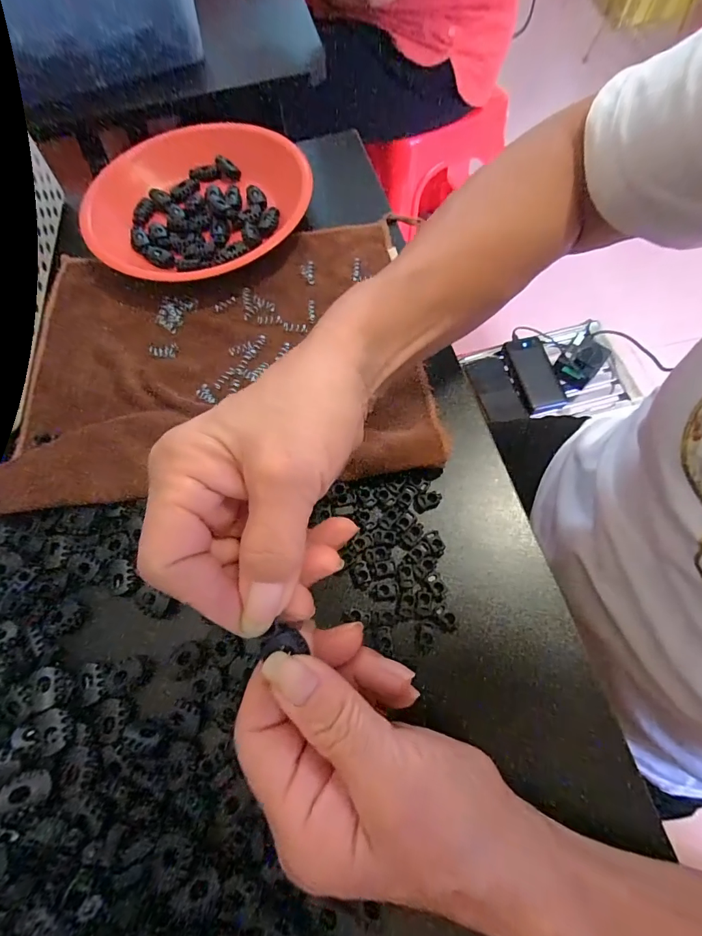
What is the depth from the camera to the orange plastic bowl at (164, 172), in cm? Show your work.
Edge pixels: (85, 245), (306, 158)
Real size across the view ≈ 21.1 cm
Size in pixels = √((306 − 85)² + (245 − 158)²) = 238 px
Focal length ≈ 410 px
Distance from the camera = focal length × real size ÷ size in pixels = 410 × 21.1 ÷ 238 = 36.3 cm
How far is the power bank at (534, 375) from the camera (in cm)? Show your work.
Edge pixels: (517, 339), (549, 412)
Real size across the view ≈ 15.4 cm
Size in pixels = √((549 − 517)² + (412 − 339)²) = 80 px
Distance from the camera = focal length × real size ÷ size in pixels = 410 × 15.4 ÷ 80 = 78.9 cm
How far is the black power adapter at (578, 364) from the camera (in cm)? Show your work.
Edge pixels: (597, 334), (559, 380)
Real size across the view ≈ 11.5 cm
Size in pixels = √((597 − 559)² + (380 − 334)²) = 60 px
Distance from the camera = focal length × real size ÷ size in pixels = 410 × 11.5 ÷ 60 = 78.6 cm
